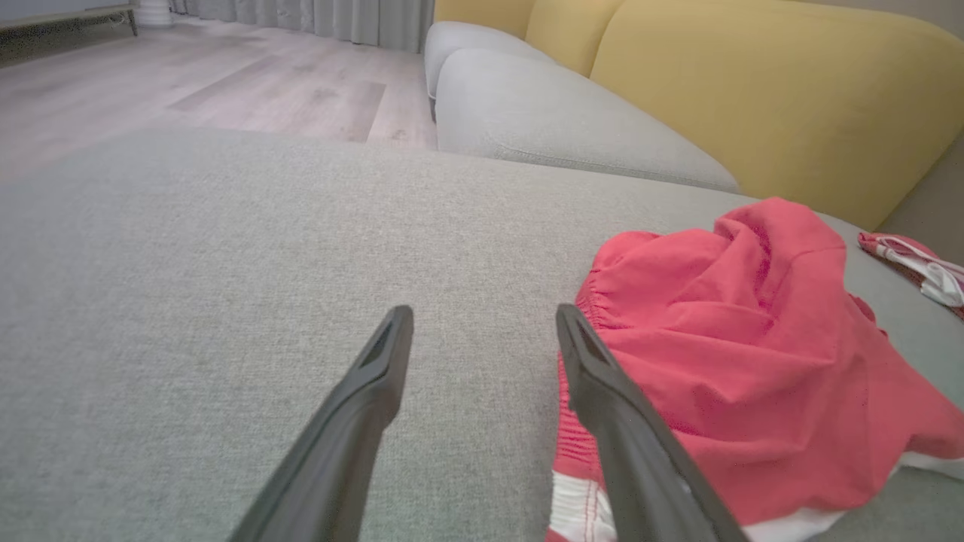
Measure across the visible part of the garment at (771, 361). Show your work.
Actual size: about 16.5 cm
Edge pixels: (681, 232), (867, 499)
Size in pixels = sqrt((867 - 681)^2 + (499 - 232)^2) = 325 px
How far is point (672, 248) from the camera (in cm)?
22.2
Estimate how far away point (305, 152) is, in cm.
34.8
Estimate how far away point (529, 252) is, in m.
0.268
